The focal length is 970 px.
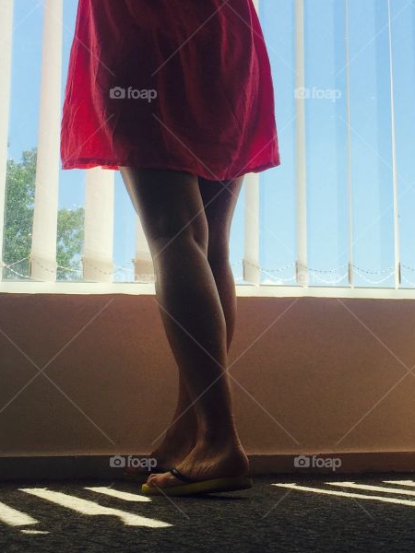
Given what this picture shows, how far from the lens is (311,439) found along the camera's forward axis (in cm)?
209

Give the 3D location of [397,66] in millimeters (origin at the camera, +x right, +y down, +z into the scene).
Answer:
(445, -494, 2239)

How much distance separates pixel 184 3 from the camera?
5.30ft

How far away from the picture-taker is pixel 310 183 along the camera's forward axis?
2.19 meters

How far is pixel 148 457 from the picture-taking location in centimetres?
183

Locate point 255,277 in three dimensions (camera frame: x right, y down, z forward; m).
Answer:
(0.11, 0.00, 2.14)

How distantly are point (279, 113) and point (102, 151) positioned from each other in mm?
671

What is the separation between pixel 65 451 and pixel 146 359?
24cm

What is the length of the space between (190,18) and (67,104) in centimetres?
26

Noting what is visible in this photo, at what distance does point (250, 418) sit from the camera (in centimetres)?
207

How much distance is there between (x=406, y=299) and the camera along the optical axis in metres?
2.17

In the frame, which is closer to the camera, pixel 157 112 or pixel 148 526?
pixel 148 526

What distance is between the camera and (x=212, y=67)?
1636 millimetres

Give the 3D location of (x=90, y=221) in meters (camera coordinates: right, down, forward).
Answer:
(-0.25, -0.12, 2.09)

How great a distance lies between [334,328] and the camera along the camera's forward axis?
2.12 meters

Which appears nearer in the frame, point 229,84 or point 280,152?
point 229,84

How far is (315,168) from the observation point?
2.19 metres

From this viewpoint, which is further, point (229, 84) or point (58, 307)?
point (58, 307)

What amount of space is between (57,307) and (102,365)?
0.50ft

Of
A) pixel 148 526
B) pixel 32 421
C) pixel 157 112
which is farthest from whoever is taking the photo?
pixel 32 421

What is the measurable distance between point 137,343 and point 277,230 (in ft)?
1.32

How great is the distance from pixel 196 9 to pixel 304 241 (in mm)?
700

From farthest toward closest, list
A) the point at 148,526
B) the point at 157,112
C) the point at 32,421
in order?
the point at 32,421, the point at 157,112, the point at 148,526
